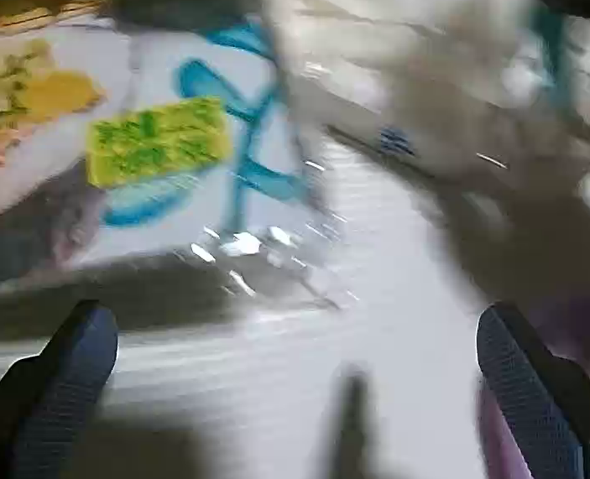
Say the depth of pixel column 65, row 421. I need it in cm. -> 8.7 centimeters
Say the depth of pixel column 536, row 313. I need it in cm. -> 23.3 centimeters
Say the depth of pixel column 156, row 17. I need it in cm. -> 11.7 centimeters
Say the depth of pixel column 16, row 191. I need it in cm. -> 10.5 centimeters
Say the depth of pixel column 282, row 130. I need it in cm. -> 11.0 centimeters
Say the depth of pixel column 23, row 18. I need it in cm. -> 11.9 centimeters
